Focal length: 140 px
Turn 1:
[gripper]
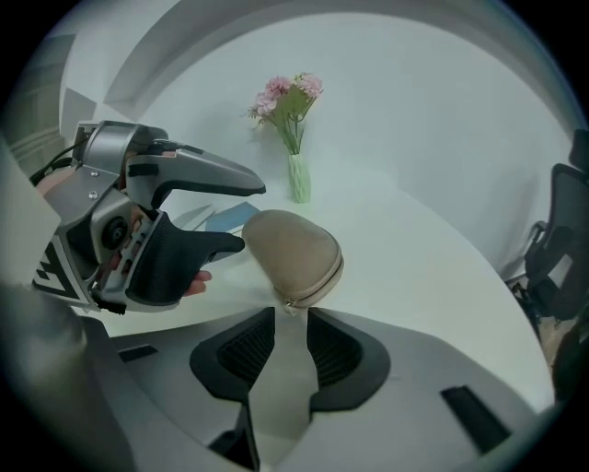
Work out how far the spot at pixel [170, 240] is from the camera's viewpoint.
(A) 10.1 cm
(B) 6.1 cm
(A)
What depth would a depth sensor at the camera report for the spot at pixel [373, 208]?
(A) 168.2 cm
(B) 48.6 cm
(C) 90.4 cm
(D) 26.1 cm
(D)
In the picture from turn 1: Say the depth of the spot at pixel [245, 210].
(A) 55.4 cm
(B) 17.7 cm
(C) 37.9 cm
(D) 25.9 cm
(C)
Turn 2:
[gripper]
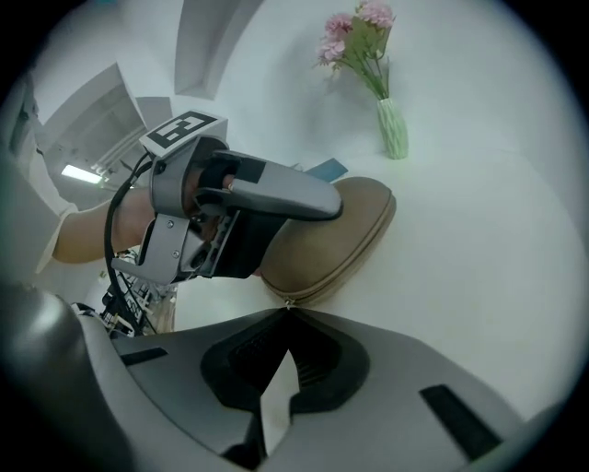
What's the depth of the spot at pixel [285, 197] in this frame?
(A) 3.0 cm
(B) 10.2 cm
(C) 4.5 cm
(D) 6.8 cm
(B)
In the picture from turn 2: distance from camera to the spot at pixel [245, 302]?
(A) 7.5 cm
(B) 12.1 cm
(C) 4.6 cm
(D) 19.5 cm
(D)
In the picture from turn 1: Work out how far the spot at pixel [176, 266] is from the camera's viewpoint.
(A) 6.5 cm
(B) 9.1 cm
(B)
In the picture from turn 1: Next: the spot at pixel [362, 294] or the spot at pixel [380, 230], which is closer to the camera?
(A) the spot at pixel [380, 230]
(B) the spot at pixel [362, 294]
(B)
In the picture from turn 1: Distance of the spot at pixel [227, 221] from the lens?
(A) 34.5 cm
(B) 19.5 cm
(A)
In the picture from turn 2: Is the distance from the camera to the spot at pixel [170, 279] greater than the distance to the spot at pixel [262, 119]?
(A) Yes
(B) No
(B)
